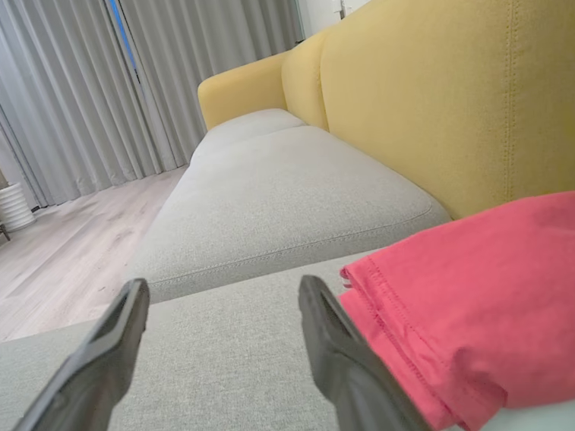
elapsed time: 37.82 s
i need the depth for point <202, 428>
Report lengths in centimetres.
Roughly 22.0 centimetres.
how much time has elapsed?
37.82 s
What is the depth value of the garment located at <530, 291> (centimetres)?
Roughly 19.9 centimetres.
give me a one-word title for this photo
sofa
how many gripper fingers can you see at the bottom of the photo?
two fingers
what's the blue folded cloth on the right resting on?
the folded cloth on the right is actually pinkish red, not blue, and it's resting on the seat.
